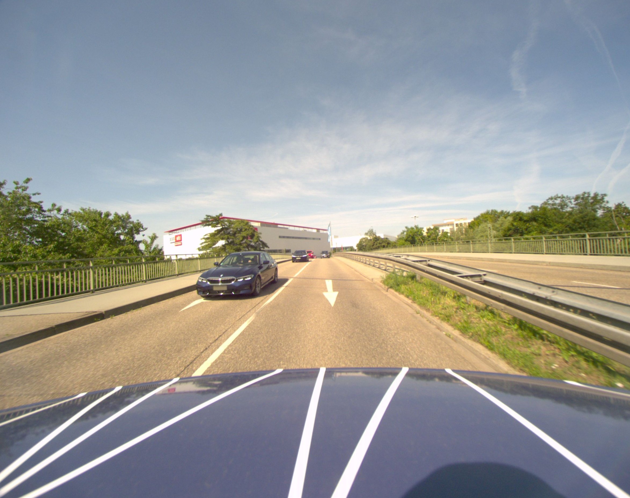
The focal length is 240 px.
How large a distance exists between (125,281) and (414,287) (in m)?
13.2

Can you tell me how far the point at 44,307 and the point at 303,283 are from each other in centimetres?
823

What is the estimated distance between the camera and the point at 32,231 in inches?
568

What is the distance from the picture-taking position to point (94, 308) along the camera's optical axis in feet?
22.6

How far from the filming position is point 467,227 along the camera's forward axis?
6786 cm

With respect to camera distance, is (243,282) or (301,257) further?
(301,257)

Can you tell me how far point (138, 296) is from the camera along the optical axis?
335 inches

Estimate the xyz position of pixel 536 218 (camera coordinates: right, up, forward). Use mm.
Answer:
(19707, 2753, 20936)

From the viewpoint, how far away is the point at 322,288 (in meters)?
10.0

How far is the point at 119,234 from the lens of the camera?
55.3ft

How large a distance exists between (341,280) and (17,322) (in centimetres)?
1027

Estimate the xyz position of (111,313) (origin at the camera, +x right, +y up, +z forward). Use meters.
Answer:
(-4.99, -1.58, 6.21)

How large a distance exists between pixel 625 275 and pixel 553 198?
5605cm

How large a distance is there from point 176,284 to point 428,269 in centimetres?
1031

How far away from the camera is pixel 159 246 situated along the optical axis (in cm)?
1458

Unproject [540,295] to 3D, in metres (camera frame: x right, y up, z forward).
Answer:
(6.33, -1.30, 6.66)

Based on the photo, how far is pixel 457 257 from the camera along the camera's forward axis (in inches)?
788

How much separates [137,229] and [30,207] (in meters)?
46.7

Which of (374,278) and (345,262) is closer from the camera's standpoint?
(374,278)

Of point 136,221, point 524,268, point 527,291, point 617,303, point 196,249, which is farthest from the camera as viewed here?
point 136,221

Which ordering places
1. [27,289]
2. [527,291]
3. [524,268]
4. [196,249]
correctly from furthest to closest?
[196,249], [524,268], [27,289], [527,291]

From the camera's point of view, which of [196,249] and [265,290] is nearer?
[265,290]

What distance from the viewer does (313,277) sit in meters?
13.5
